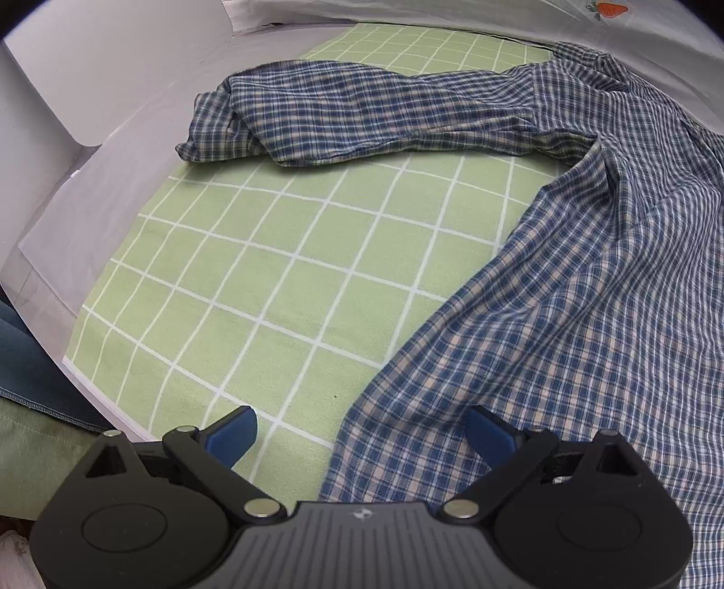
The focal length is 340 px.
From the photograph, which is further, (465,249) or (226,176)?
(226,176)

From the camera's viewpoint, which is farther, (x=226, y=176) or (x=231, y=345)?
(x=226, y=176)

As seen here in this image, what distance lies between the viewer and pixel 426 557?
47 mm

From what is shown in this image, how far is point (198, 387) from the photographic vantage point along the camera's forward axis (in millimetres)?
179

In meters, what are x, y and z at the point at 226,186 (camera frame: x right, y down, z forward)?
(-0.108, -0.117, 0.242)

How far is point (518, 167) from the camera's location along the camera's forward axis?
8.71 inches

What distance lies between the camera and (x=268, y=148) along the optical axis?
0.228 m

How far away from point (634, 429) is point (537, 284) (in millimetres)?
102

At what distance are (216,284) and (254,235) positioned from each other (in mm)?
42

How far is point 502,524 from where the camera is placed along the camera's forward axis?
0.053 metres

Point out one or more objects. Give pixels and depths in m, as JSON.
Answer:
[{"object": "plaid shirt", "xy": [565, 317], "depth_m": 0.153}]

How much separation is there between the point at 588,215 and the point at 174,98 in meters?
0.558

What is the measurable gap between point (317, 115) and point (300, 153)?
4.0cm

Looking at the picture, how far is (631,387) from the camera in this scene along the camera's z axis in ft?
0.468

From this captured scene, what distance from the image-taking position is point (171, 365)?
18.6cm

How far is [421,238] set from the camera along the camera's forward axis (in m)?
0.202

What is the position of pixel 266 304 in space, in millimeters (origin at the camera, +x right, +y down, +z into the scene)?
(-55, -16, 195)
